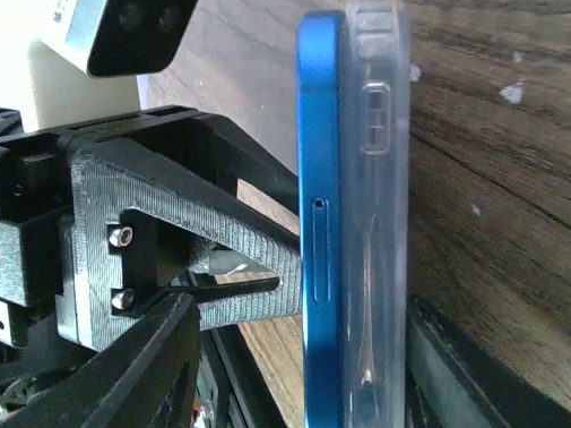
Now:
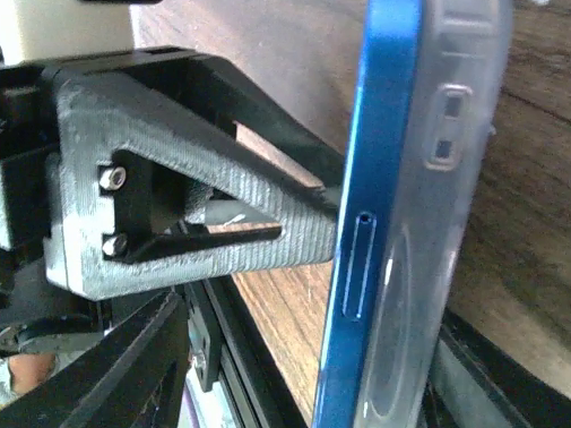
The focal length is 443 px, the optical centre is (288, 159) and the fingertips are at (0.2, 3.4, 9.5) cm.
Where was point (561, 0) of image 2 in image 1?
[530, 101]
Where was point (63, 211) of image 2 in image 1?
[75, 268]
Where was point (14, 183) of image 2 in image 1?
[30, 245]
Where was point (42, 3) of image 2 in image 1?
[57, 77]
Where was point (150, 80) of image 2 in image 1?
[155, 144]
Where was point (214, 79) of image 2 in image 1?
[214, 138]
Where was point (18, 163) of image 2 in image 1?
[35, 225]
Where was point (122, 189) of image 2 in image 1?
[129, 247]
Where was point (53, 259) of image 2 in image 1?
[65, 315]
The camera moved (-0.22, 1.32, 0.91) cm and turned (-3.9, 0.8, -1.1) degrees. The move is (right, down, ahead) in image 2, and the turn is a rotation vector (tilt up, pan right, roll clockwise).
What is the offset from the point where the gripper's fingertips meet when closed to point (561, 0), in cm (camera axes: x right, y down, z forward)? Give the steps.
Same point in image 1: (530, 101)
Lens distortion: small
With the camera's turn undone = (530, 101) rotated by (3.9, -0.8, 1.1) degrees = (526, 75)
Disparity in y = 75 − 0 = 75 px
Pixels from centre = 75 − 159 = -84 px
Depth = (focal length × move down − pixels from centre × move ahead) / disparity = (443 × 1.32 − (-84) × 0.91) / 75 = (584.76 − (-76.44)) / 75 = 661.2 / 75 = 8.8 cm
Right of the camera = (x − centre x) × depth / focal length = (561 − 288) × 8.8 / 443 = 5.4 cm
Down from the camera = (y − centre y) × depth / focal length = (0 − 159) × 8.8 / 443 = -3.2 cm
Offset = (right, down, depth) − fingertips = (5.4, -3.2, 8.8) − (0.2, 3.4, 9.5) = (5.2, -6.6, -0.7) cm
Would closing now pinch that exact spot? no
